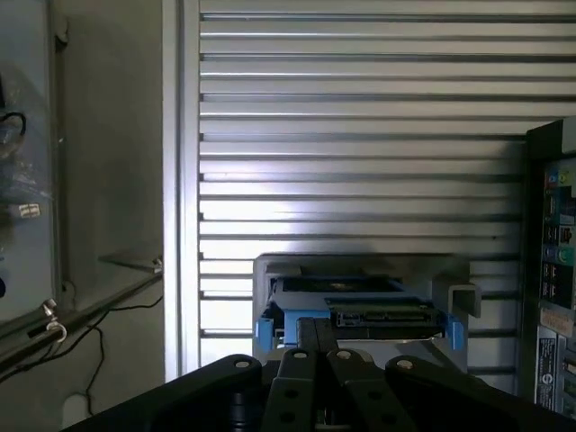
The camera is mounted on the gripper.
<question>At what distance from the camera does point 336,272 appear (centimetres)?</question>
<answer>Estimated at 35.5 cm.</answer>
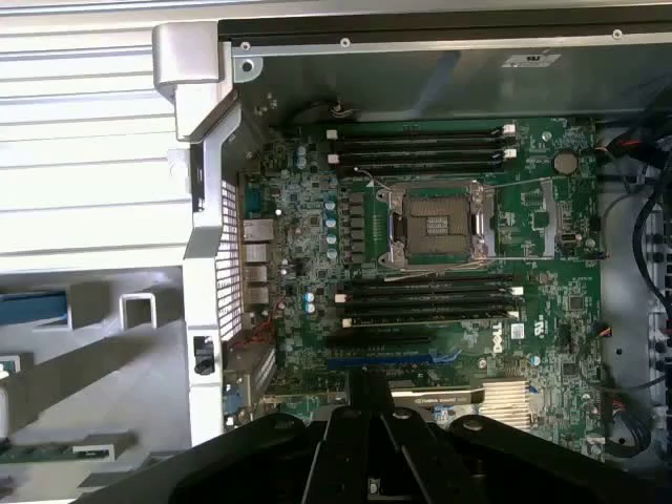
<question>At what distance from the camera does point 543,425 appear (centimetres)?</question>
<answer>Estimated at 36.3 cm.</answer>
